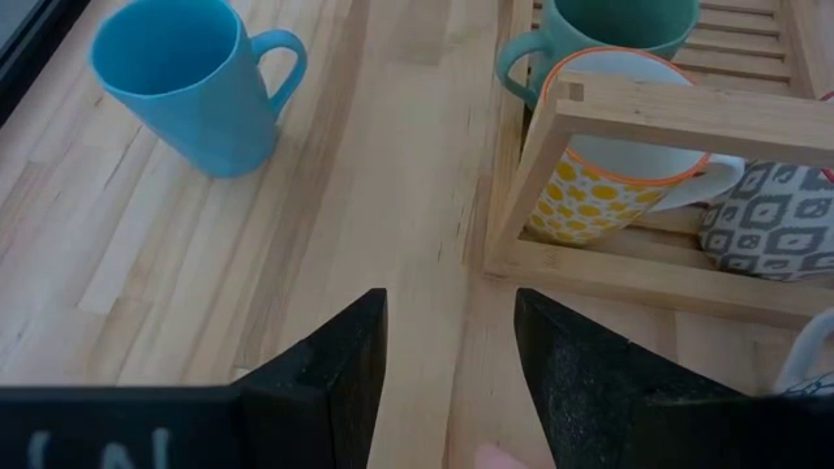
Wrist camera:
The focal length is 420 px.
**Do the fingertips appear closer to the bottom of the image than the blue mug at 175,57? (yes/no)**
Yes.

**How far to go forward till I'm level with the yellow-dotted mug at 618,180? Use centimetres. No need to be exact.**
About 9 cm.

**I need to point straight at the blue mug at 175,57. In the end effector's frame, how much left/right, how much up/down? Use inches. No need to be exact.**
The gripper should go 7 in left and 3 in up.

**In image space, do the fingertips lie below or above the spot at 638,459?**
The fingertips appear above the spot at 638,459 in the photo.

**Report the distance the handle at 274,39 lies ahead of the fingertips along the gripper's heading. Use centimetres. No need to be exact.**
Something like 19 cm.

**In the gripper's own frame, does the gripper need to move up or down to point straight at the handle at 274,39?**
To aim directly at the handle at 274,39, the end effector must shift, in its own frame, up.

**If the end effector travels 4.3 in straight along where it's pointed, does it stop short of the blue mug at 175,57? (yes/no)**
yes

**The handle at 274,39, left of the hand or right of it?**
For the handle at 274,39, it's left.

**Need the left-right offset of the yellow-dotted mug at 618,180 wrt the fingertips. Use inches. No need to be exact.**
It comes to 3 in right.

